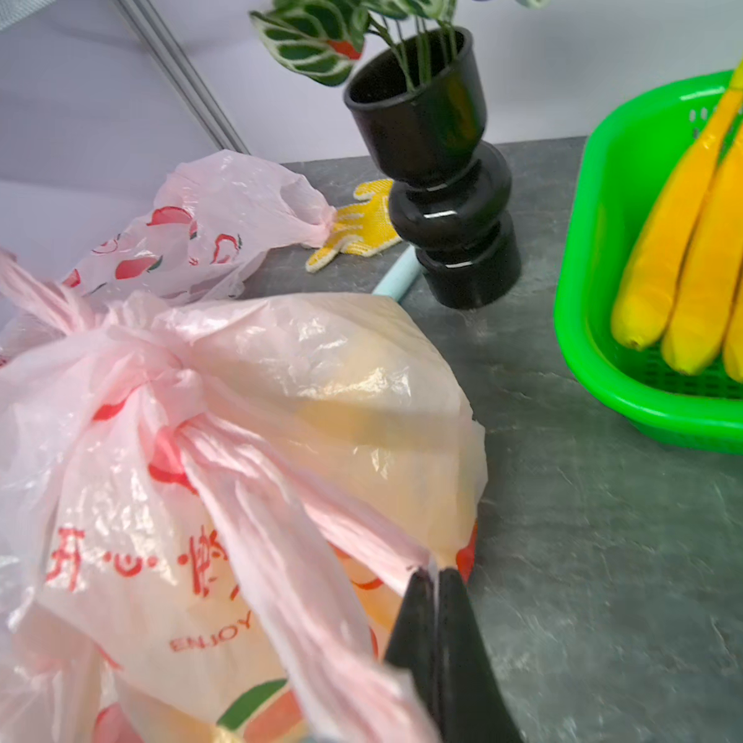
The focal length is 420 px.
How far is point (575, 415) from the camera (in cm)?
29.7
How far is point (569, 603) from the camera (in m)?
0.237
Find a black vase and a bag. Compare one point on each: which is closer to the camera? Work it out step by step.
Black vase: pixel (421, 127), depth ≈ 26.3 cm
Bag: pixel (144, 478), depth ≈ 12.0 cm
Compare the depths: 12.0 < 26.3
Closer to the camera: bag
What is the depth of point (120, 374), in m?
0.133
